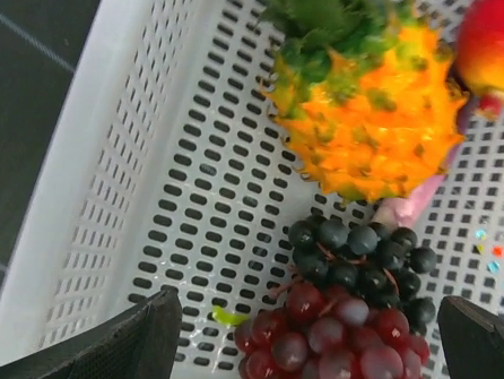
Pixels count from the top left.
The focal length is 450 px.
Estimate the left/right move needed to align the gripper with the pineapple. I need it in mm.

27 mm right, approximately.

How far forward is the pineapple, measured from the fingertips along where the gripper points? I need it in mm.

It's 104 mm.

